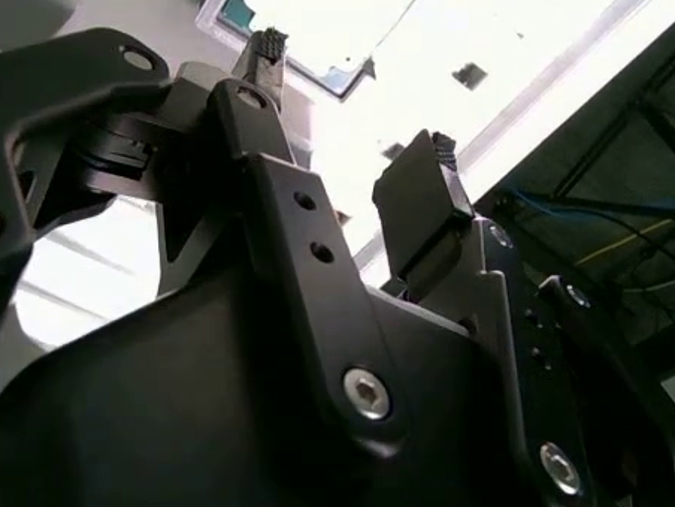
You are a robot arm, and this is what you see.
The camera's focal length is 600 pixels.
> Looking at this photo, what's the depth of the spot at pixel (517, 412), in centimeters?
8.4 cm
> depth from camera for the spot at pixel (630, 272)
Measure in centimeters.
143.8 cm
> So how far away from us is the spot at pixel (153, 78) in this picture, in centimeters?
10.5 cm
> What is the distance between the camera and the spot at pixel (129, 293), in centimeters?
27.9 cm
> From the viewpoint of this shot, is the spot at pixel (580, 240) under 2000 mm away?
yes
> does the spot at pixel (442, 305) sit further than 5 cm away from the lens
yes
